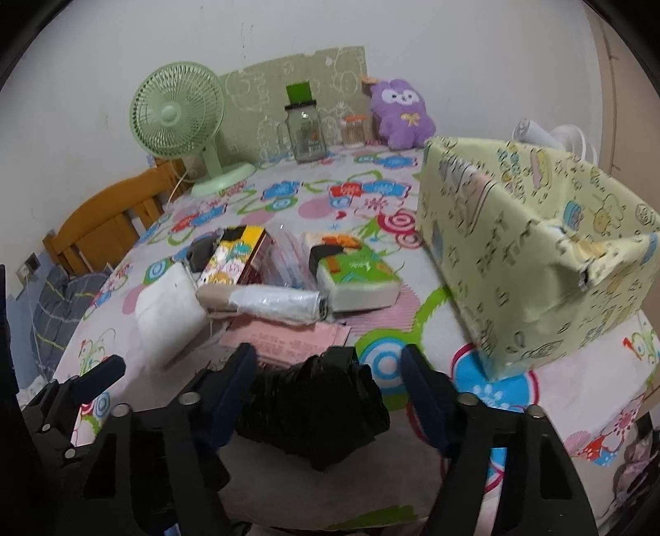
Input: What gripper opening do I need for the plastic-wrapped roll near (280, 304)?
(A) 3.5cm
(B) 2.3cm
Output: (B) 2.3cm
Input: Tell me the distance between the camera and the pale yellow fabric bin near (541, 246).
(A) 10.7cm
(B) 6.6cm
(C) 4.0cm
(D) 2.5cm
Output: (B) 6.6cm
